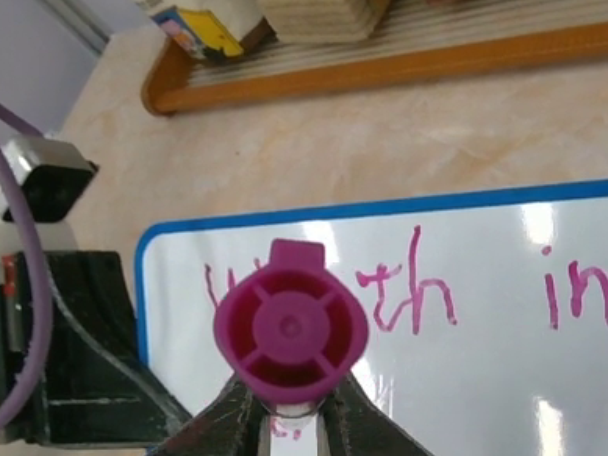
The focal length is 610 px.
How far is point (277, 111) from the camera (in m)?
0.547
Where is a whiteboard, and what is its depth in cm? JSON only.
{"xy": [593, 333], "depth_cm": 19.4}
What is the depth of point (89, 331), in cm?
30.3
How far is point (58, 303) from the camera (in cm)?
30.3
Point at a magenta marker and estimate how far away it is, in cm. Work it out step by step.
Position in the image: (291, 330)
Opposite edges: (243, 280), (347, 372)
Apparent size = √((347 − 243)² + (372 − 280)²) = 139 px
Actual size ≈ 1.8 cm
Distance = focal length × actual size ÷ apparent size = 610 × 1.8 ÷ 139 = 7.9 cm
